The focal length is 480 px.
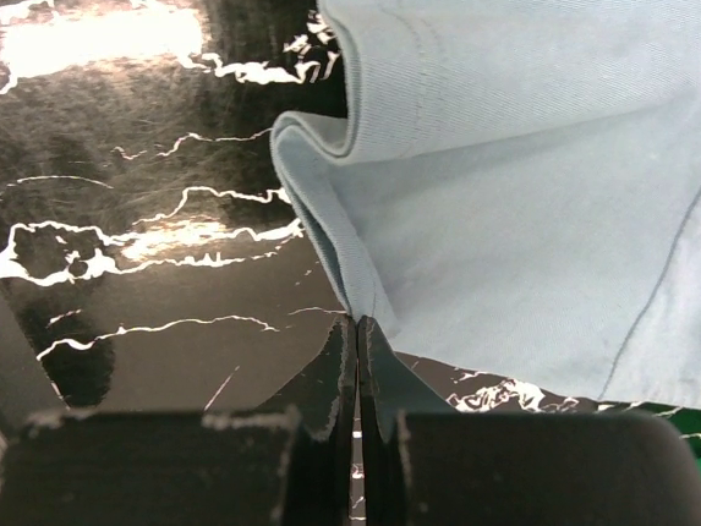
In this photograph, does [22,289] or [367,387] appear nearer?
[367,387]

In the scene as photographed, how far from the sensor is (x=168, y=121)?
148 mm

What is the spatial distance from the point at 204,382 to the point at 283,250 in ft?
0.229

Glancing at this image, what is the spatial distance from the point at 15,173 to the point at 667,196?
0.791 ft

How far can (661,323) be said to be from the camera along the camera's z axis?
23.6 cm

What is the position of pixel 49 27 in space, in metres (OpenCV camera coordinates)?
(-0.081, -0.064, 0.130)

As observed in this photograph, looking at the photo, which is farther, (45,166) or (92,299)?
(92,299)

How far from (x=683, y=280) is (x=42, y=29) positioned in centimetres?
27.0

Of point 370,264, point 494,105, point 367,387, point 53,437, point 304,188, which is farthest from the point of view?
point 370,264

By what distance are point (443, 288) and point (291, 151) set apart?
0.086 m

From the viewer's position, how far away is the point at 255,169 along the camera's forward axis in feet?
0.528

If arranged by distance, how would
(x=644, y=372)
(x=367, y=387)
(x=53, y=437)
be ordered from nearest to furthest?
(x=53, y=437) → (x=367, y=387) → (x=644, y=372)

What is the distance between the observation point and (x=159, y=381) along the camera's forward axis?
196 mm

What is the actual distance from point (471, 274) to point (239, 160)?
0.102 m

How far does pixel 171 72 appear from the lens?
14.1 centimetres

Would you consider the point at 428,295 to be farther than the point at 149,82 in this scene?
Yes

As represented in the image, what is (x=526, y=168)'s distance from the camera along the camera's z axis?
0.586 feet

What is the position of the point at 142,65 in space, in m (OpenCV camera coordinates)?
(-0.060, -0.057, 0.139)

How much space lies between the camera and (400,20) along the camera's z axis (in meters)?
0.127

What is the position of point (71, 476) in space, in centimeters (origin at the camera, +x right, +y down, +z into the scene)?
(-1.8, 1.4, 3.2)

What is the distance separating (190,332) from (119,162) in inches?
2.75

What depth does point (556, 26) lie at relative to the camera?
143 mm

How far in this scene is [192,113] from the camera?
0.148m
